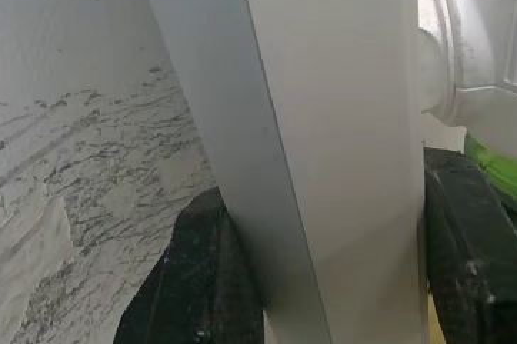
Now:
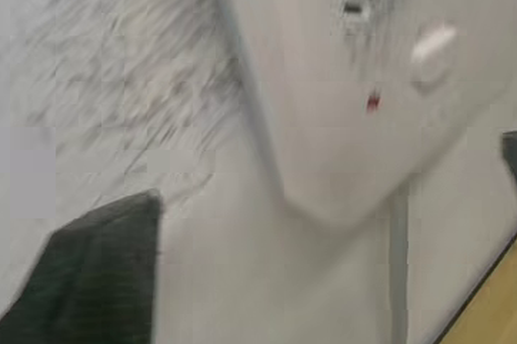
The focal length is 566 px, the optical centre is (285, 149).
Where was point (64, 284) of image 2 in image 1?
on the gripper
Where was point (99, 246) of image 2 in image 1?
on the gripper
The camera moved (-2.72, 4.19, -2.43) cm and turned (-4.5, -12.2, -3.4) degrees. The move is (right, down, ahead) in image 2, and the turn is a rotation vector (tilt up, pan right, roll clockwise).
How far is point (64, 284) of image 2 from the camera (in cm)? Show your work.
Same point in image 1: it moves with the camera, so can't triangulate
Depth ~ 7.2 cm
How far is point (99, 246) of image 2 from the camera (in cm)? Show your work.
Same point in image 1: it moves with the camera, so can't triangulate
Depth ~ 8.0 cm
